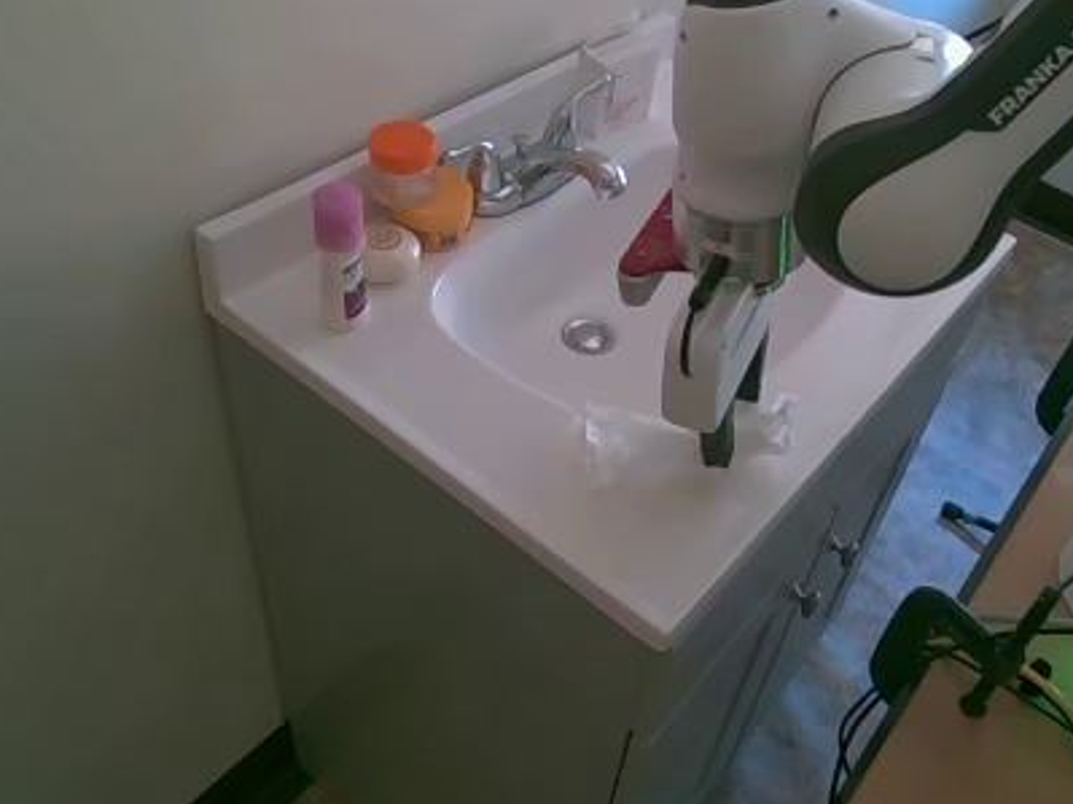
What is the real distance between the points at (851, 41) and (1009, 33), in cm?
11.0
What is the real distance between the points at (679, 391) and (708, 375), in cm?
2.4
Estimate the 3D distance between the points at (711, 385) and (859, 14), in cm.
22.4
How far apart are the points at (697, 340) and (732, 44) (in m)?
0.169
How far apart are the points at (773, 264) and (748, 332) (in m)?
0.059
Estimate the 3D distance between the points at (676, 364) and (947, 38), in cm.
23.7
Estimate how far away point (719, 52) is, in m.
0.551
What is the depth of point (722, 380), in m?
0.635
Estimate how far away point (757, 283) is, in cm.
64.1
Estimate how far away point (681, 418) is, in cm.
64.7
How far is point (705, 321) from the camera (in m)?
0.620
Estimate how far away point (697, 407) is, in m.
0.637
